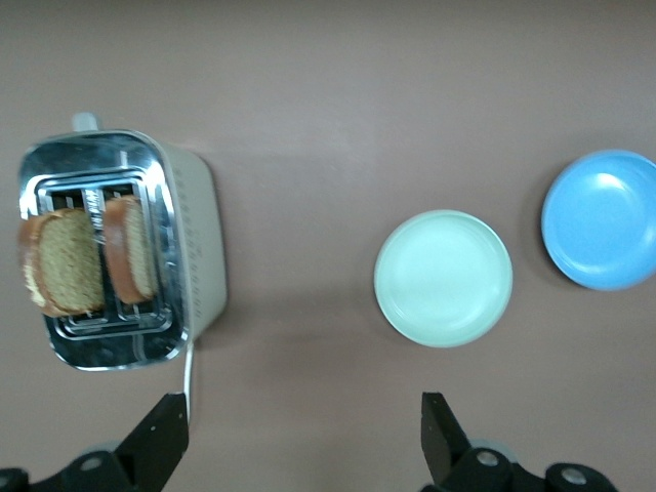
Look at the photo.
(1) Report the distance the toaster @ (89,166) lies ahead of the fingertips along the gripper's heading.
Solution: 23.8 cm
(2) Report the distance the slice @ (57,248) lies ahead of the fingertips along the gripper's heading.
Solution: 22.0 cm
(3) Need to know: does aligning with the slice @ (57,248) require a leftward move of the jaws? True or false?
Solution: True
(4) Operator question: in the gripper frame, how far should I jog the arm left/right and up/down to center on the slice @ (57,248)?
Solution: 25.4 cm left / 4.5 cm up
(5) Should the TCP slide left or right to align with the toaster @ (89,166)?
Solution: Left
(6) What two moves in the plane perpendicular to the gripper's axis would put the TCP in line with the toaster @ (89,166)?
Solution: 23.0 cm left / 12.5 cm up
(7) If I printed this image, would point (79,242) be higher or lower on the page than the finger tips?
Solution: Higher
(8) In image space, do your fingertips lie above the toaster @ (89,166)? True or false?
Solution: False
